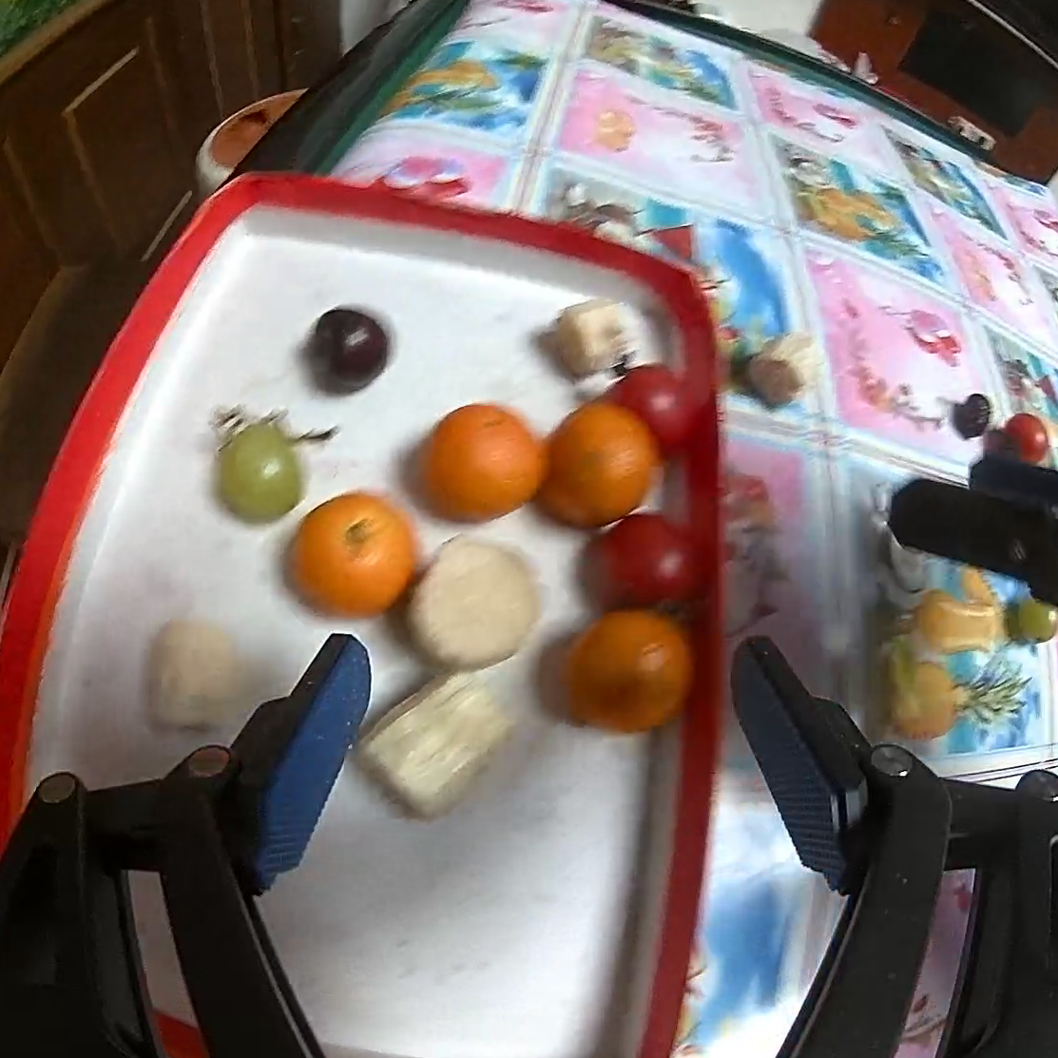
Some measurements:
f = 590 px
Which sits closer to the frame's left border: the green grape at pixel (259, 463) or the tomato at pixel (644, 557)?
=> the green grape
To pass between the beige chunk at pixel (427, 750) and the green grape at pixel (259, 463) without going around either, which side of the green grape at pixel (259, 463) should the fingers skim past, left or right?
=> right
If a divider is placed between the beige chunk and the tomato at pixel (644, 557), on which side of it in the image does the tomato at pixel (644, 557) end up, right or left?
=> right
